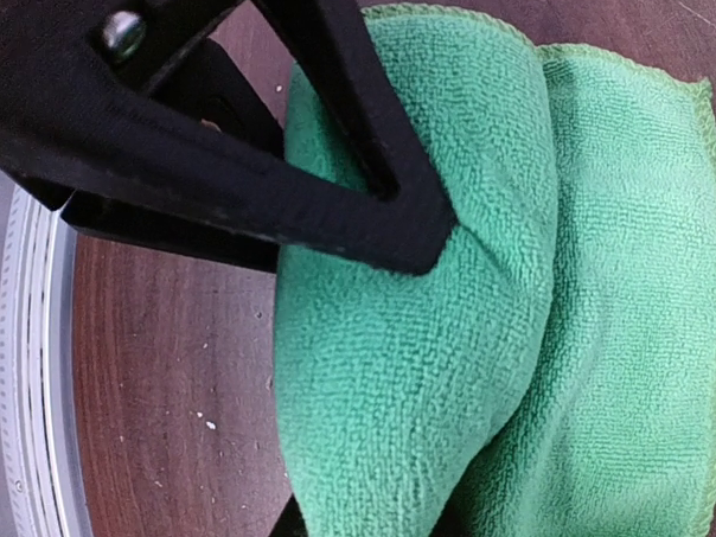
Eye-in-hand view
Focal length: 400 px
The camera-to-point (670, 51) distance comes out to 9.4 cm.
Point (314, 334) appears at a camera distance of 7.0 cm.
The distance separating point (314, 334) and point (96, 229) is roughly 5.8 cm.
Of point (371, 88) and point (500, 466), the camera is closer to point (371, 88).
